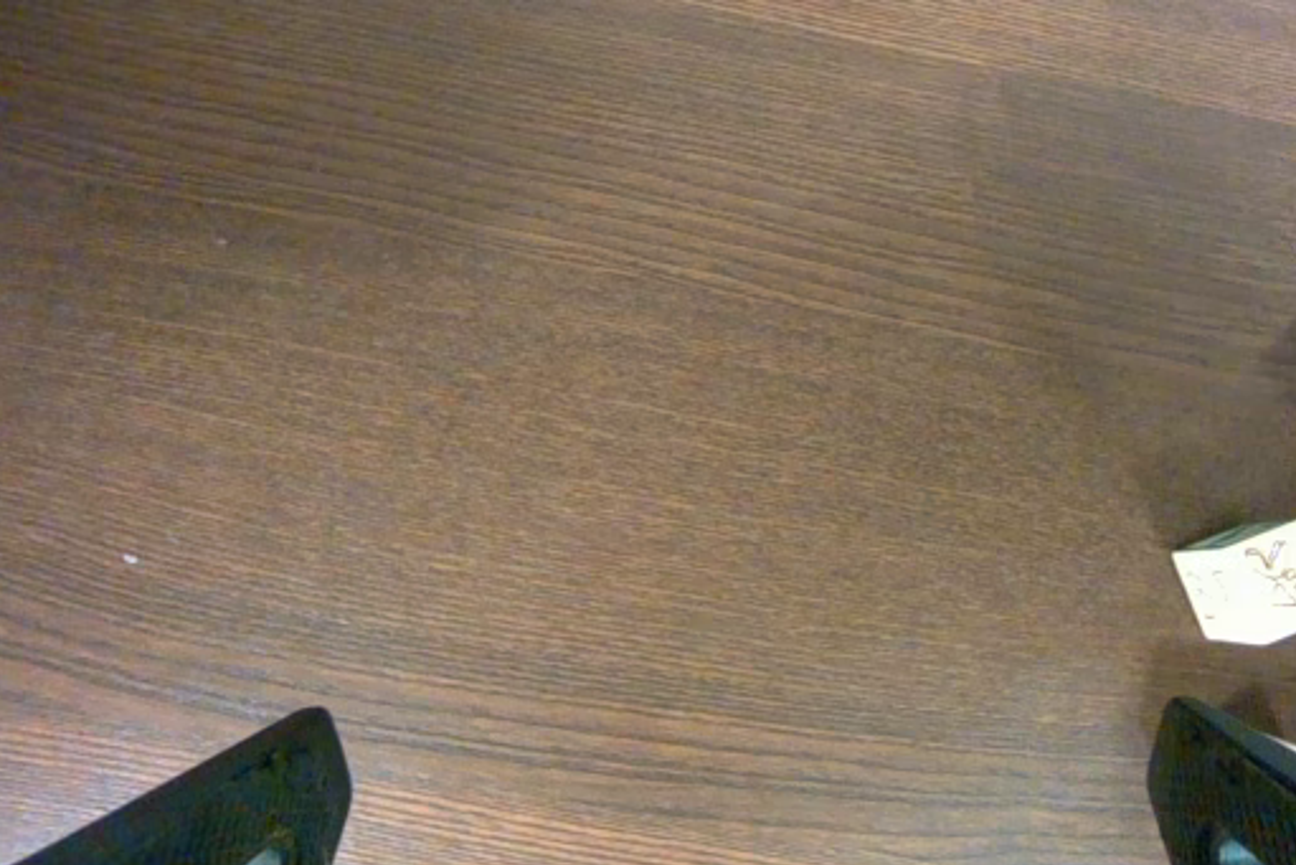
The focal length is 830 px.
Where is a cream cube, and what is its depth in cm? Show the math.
Position in the image: (1261, 582)
Edges: (1237, 527), (1282, 640)
Span in the image = √((1282 − 1237)² + (640 − 527)²) = 122 px
Real span ≈ 3.5 cm
Distance from the camera = focal length × real span ÷ span in the image = 830 × 3.5 ÷ 122 = 23.8 cm
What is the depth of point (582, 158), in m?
0.288
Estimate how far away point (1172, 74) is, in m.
0.303
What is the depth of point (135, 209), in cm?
27.8
